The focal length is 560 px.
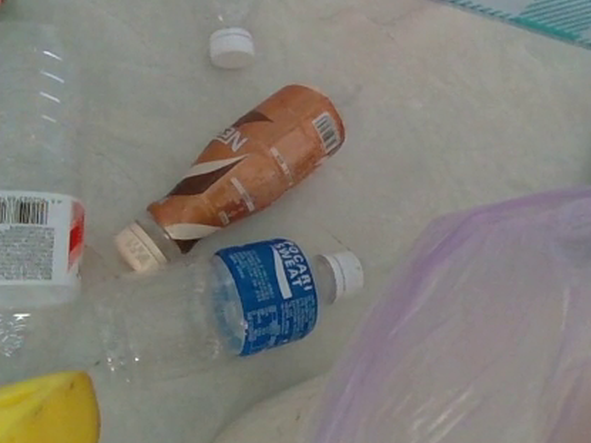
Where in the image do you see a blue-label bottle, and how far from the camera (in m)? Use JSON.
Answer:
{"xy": [265, 296], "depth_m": 0.315}

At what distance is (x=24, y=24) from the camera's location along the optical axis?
374 millimetres

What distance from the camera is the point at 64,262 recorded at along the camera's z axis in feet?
0.963

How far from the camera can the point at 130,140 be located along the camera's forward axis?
0.383 meters

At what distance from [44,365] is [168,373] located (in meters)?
0.068

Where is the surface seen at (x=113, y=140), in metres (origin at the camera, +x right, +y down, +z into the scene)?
(-0.122, -0.055, 0.379)

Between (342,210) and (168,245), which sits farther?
(342,210)

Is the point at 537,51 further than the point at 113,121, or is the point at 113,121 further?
the point at 537,51

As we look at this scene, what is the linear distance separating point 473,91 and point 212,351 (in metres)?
0.333

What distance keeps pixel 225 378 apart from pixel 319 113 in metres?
0.178

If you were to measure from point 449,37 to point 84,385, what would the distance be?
1.657ft

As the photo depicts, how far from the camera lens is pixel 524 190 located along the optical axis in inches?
19.30

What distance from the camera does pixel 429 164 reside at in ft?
1.520

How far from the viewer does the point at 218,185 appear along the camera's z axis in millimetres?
344

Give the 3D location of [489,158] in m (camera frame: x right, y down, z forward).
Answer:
(0.173, -0.056, 0.488)

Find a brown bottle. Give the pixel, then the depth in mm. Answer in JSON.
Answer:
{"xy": [252, 167], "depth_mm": 347}

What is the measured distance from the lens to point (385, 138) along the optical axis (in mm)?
456

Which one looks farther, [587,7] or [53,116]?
[587,7]

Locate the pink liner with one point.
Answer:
(563,332)

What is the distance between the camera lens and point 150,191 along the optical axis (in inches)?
14.83
